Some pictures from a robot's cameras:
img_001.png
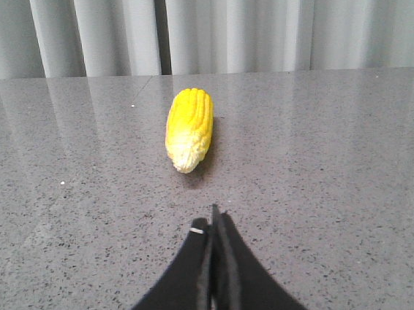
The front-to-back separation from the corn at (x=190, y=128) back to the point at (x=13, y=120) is 170 mm.
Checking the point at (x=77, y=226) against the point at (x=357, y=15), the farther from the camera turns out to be the point at (x=357, y=15).
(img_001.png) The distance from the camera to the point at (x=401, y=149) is 375 mm.
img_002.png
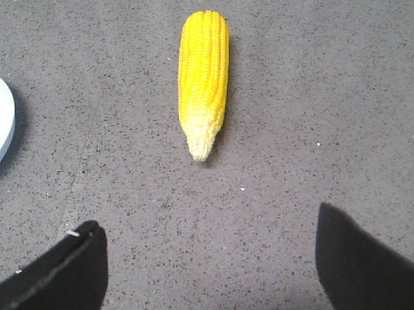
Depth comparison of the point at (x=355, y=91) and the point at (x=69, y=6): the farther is the point at (x=69, y=6).
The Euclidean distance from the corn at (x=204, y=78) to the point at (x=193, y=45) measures 48 mm.
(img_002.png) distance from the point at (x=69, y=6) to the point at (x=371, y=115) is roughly 391 mm
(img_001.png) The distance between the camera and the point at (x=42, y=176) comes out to 352 mm.
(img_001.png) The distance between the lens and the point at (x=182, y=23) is 693 mm.
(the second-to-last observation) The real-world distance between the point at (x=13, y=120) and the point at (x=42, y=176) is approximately 205 mm.
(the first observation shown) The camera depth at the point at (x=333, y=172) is 336 mm.
